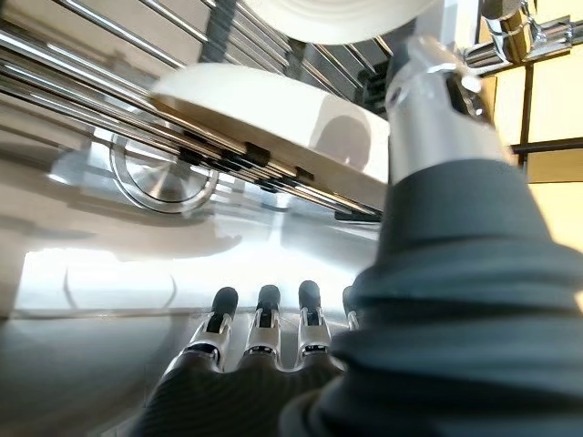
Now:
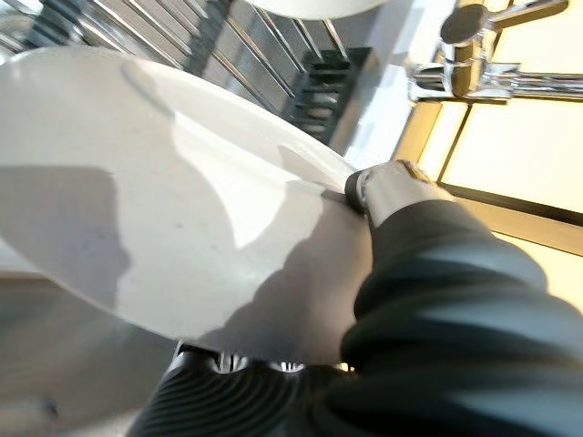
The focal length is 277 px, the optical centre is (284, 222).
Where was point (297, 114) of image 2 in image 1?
hidden
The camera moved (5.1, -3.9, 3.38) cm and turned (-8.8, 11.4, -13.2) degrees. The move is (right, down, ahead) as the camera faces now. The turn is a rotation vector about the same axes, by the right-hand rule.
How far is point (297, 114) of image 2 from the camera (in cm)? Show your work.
Match in image 1: hidden, so can't triangulate
Estimated depth ≈ 31.0 cm
